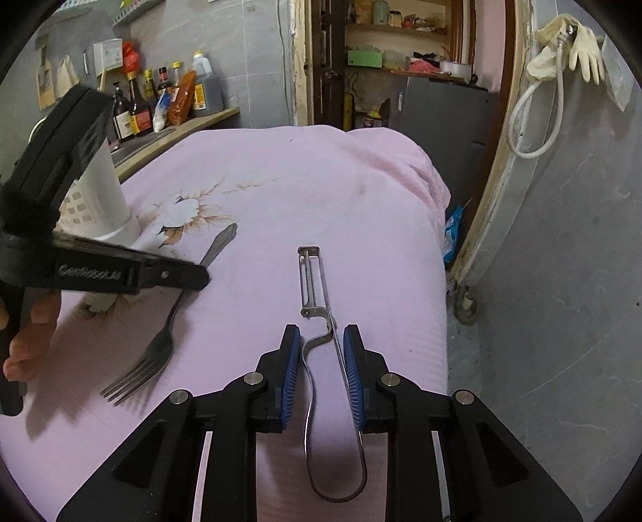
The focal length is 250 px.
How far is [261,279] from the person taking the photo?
0.536ft

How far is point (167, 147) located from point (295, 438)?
63.3 cm

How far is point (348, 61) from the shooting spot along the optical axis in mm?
1295

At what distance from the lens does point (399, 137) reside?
0.311 meters

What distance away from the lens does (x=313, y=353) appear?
0.412ft

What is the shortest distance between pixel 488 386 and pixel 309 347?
95.1 cm

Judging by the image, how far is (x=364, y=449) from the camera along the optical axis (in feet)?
0.298

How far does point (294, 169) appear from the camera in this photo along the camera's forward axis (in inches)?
10.92

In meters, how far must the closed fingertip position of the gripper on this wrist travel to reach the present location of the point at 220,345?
0.058

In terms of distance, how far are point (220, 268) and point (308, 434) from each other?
0.129 m

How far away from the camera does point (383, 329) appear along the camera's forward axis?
0.440 feet

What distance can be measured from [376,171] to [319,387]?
9.31 inches

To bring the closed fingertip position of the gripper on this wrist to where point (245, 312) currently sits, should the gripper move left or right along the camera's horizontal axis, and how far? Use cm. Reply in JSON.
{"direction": "left", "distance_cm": 4.5}

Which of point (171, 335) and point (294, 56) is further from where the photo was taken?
point (294, 56)

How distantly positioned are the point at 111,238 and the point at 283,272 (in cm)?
19.0

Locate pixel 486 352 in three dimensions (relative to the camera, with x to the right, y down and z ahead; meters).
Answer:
(0.672, 0.337, 0.782)

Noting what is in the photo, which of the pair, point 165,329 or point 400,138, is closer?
point 165,329

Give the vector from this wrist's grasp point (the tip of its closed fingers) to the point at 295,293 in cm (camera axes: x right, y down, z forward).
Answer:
(-1.5, -2.1, 2.5)

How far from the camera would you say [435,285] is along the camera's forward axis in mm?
156

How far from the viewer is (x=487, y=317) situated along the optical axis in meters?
0.840

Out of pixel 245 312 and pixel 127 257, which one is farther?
pixel 245 312

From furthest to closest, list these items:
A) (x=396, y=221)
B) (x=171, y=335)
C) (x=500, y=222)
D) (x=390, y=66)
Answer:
(x=390, y=66), (x=500, y=222), (x=396, y=221), (x=171, y=335)

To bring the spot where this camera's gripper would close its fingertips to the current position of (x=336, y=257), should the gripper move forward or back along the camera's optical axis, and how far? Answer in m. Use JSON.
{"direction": "forward", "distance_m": 0.046}

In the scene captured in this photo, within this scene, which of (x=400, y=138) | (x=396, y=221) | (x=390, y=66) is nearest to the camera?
(x=396, y=221)

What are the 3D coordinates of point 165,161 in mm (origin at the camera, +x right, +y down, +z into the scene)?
(-271, -189, 346)

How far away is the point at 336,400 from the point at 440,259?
138 mm

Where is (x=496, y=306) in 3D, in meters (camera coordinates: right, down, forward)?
(0.702, 0.153, 0.780)
